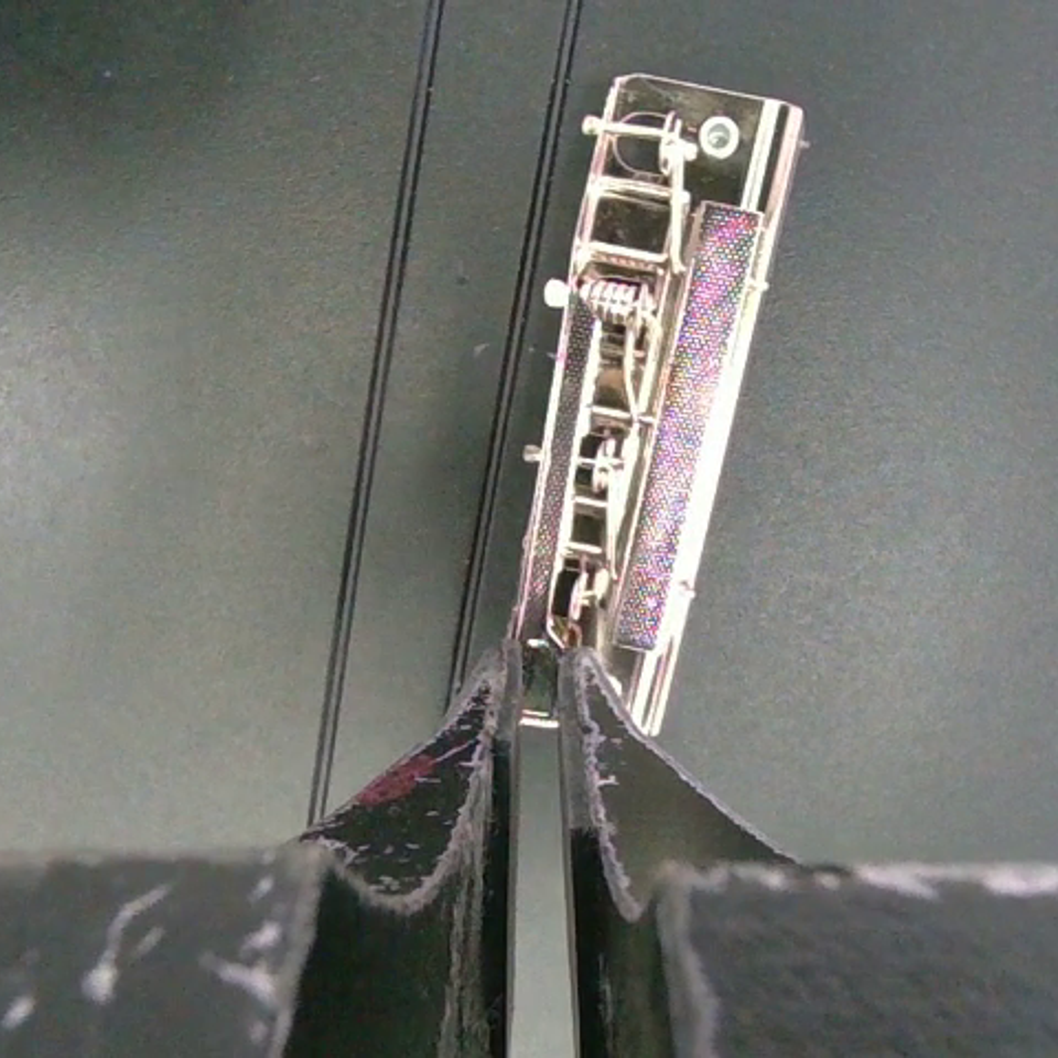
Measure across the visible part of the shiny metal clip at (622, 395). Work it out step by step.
Actual size ≈ 2.8 cm
Edge pixels: (554, 379), (730, 421)
Size in the image = √((730 − 554)² + (421 − 379)²) = 181 px
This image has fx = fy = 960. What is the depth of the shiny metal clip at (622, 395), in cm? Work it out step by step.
Depth = focal length × actual size ÷ size in the image = 960 × 2.8 ÷ 181 = 14.9 cm
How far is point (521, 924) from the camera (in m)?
0.170
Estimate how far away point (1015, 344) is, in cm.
14.8
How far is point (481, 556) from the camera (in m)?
0.155
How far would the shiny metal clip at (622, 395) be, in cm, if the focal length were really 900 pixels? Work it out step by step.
Depth = focal length × actual size ÷ size in the image = 900 × 2.8 ÷ 181 = 13.9 cm
